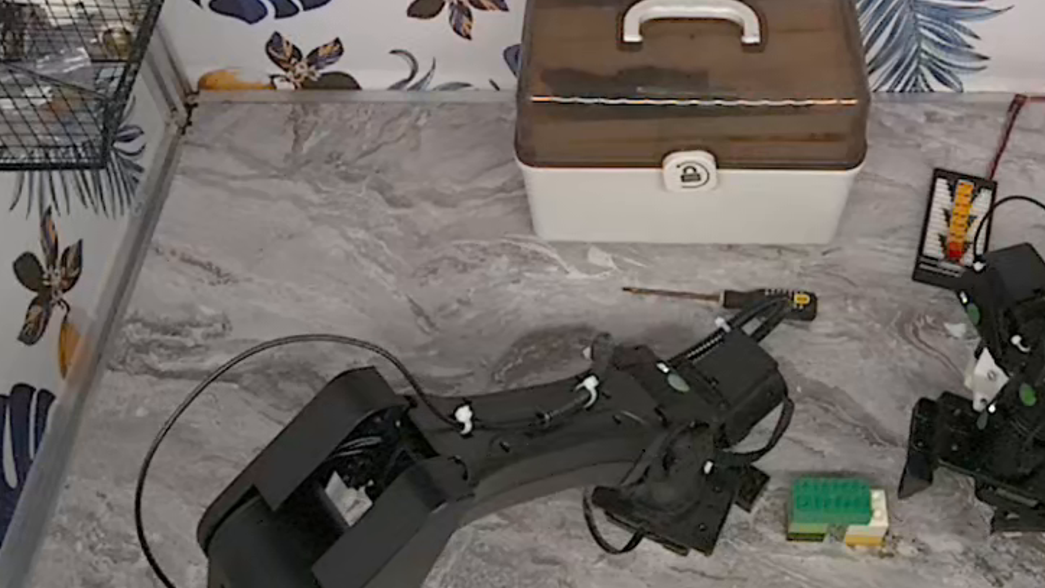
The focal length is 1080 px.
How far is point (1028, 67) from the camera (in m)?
1.235
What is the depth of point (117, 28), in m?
0.861
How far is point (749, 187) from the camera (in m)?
1.012
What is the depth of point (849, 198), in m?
1.040
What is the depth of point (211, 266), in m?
1.089
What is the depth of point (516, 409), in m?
0.577
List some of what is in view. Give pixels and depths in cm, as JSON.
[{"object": "black wire basket", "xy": [10, 13], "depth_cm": 95.6}, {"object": "brown lid storage box", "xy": [648, 110], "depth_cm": 94.5}]
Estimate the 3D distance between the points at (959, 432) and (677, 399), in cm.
24.8
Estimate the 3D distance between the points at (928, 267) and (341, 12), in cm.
68.1
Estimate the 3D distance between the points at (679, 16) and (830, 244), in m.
0.279
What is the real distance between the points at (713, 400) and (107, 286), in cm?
72.1
